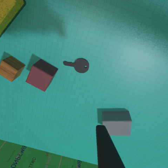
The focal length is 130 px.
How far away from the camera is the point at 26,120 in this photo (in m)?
0.292

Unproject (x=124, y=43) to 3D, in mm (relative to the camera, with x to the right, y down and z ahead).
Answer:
(61, -61, 193)

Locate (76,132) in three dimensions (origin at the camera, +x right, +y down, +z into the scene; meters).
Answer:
(-0.017, 0.111, 0.295)

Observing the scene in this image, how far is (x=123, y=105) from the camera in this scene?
0.247m

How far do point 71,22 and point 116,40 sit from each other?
0.232 ft

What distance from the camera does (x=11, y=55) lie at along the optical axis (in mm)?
220

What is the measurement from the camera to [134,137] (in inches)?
11.27

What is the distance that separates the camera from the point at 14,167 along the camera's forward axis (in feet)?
1.735

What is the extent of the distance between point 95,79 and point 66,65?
0.056 metres

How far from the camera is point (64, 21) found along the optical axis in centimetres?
18.6

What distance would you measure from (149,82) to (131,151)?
191mm

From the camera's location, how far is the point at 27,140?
1.073ft

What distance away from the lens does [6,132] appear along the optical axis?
0.319 meters

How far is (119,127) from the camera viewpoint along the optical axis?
0.236m

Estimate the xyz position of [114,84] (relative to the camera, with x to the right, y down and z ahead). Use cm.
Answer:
(5.5, 0.1, 22.7)

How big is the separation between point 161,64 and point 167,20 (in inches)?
2.54

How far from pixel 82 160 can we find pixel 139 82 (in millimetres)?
264

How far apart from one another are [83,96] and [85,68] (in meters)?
0.058
